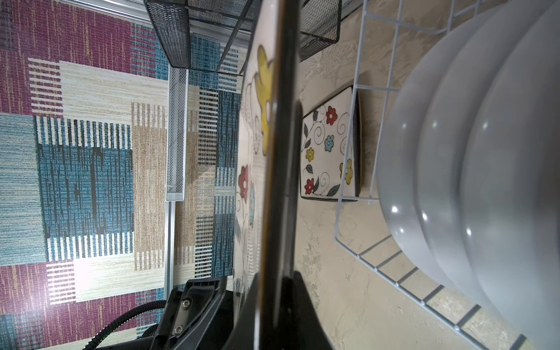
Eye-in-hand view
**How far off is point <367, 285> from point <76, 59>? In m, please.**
0.897

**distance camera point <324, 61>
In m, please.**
0.528

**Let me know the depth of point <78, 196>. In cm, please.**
59.4

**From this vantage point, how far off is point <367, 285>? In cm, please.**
38.4

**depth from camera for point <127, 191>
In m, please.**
0.641

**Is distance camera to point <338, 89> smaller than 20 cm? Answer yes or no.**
No.

